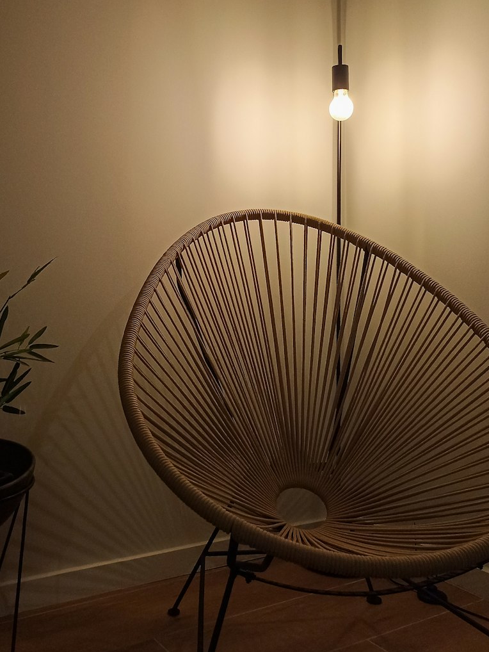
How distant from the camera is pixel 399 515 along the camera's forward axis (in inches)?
53.2

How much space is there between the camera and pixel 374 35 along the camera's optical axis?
201 cm

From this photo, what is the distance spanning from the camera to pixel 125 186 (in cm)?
178

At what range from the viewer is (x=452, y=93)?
1786mm

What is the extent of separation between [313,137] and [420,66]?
349 mm

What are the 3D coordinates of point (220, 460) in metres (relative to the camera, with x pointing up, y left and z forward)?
(-0.26, 0.05, 1.39)

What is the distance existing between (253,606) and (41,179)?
1109 millimetres

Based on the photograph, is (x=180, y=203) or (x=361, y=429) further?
(x=180, y=203)

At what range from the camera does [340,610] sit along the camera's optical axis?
1.69 metres

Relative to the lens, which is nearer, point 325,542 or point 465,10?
point 325,542

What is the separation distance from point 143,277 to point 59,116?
0.43 m

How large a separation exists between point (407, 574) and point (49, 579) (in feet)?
3.26

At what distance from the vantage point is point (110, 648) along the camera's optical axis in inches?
60.0

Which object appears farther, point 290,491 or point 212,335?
point 290,491

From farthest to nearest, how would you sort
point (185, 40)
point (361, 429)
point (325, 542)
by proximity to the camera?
point (185, 40) → point (361, 429) → point (325, 542)

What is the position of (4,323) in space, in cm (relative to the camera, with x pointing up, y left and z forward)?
(1, 53, 160)

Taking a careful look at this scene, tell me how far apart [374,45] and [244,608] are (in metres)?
1.50

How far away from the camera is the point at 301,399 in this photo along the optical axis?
5.73 ft

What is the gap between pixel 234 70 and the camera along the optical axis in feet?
6.32

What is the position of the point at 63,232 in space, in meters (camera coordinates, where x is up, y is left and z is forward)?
(0.22, 0.43, 1.71)

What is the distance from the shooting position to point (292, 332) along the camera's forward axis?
181 centimetres

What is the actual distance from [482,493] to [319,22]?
4.42 feet

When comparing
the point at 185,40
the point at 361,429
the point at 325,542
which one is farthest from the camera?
the point at 185,40
